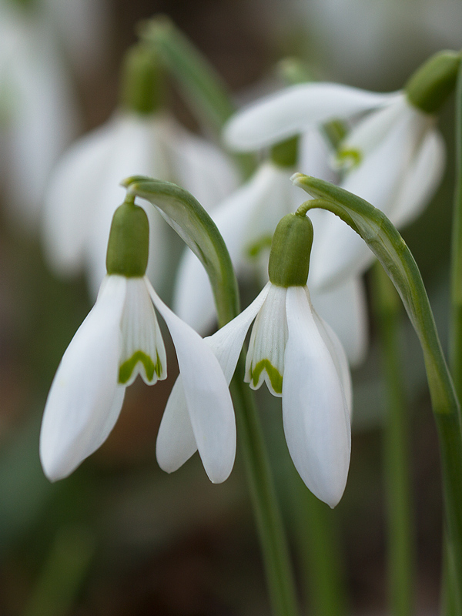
| the green flower cap at <128, 242> depth from viewpoint | 4 in |
| the green bract at <193, 237> to the outer white petal at <313, 405> straight line | 1 in |
| the outer white petal at <313, 405> depth | 4 in |
